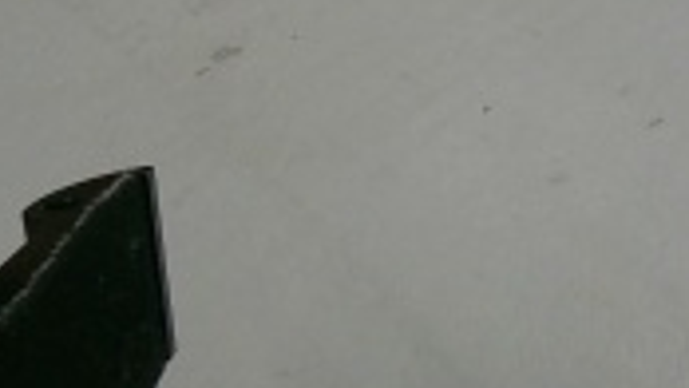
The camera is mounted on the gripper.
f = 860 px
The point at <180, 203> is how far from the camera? 8.7 in
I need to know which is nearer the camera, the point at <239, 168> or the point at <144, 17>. The point at <239, 168>
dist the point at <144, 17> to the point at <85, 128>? 2.0 in
